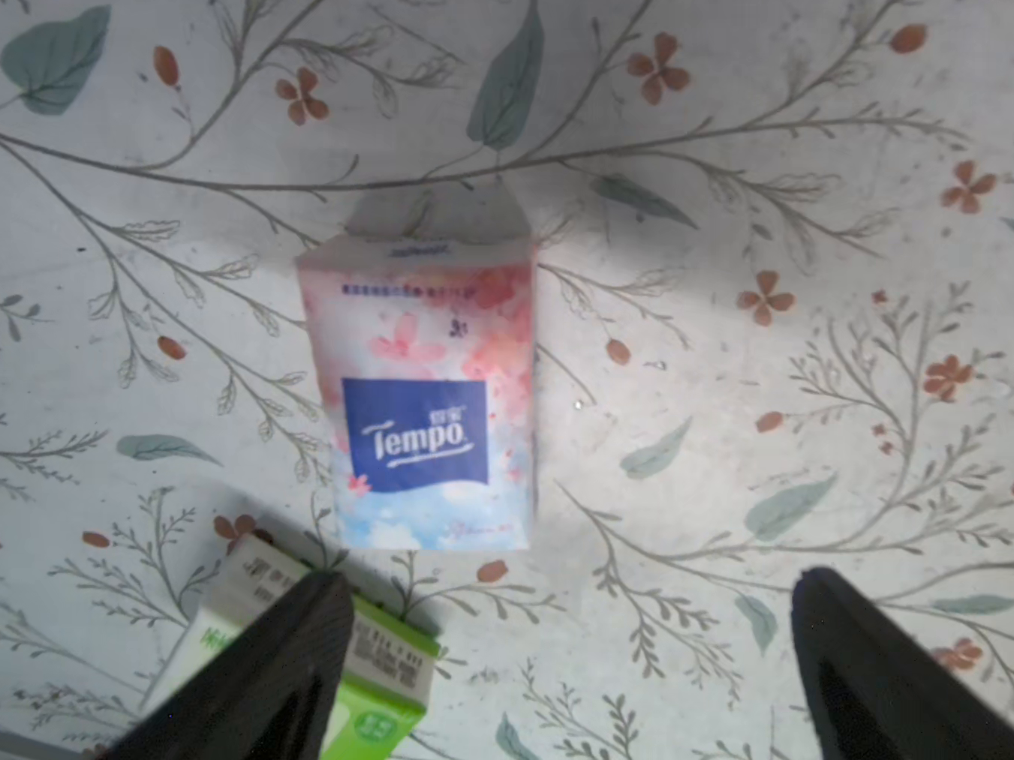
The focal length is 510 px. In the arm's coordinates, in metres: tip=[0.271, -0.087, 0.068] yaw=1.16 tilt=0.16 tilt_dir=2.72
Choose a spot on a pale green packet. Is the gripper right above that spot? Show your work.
Pale green packet: at (380, 701)
Where the gripper would land: (562, 427)
Offset right in the image ~ -0.054 m
Offset up in the image ~ -0.073 m
Image right, in the arm's axes = (cos(yaw), sin(yaw)) = (cos(1.16), sin(1.16)) = (0.399, 0.917)
Image up, in the arm's axes = (-sin(yaw), cos(yaw)) = (-0.917, 0.399)
Move = offset right * image right + offset up * image up = -0.054 * (0.399, 0.917) + (-0.073) * (-0.917, 0.399) = (0.045, -0.079) m
Target = tip + move = (0.271, -0.087) + (0.045, -0.079) = (0.316, -0.166) m
Length of the move = sqrt(0.045**2 + (-0.079)**2) = 0.091 m
Lined up (within 0.02 m)? 0.091 >= 0.02, so no
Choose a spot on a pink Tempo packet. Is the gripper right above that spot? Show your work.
Pink Tempo packet: at (416, 311)
Where the gripper would land: (562, 427)
Offset right in the image ~ -0.031 m
Offset up in the image ~ 0.044 m
Image right, in the arm's axes = (cos(yaw), sin(yaw)) = (cos(1.16), sin(1.16)) = (0.399, 0.917)
Image up, in the arm's axes = (-sin(yaw), cos(yaw)) = (-0.917, 0.399)
Move = offset right * image right + offset up * image up = -0.031 * (0.399, 0.917) + 0.044 * (-0.917, 0.399) = (-0.053, -0.011) m
Target = tip + move = (0.271, -0.087) + (-0.053, -0.011) = (0.218, -0.098) m
Length of the move = sqrt((-0.053)**2 + (-0.011)**2) = 0.054 m
Lined up (within 0.02 m)? 0.054 >= 0.02, so no
